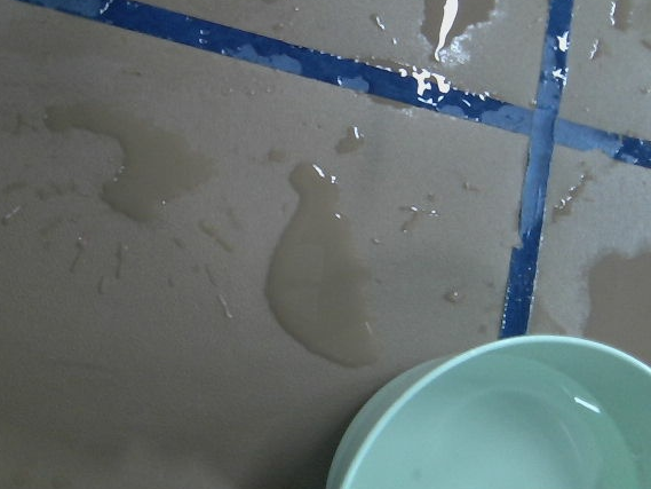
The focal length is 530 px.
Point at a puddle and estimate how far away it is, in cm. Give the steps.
Position in the image: (320, 275)
Edge pixels: (305, 162), (324, 356)
Size in pixels = sqrt((324 - 305)**2 + (356 - 162)**2) = 195 px
True size ~ 6.5 cm
Distance from the camera = focal length * true size / size in pixels = 530 * 6.5 / 195 = 17.7 cm
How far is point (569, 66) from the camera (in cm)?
19.8
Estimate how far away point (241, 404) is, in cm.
17.0
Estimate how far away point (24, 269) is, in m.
0.16
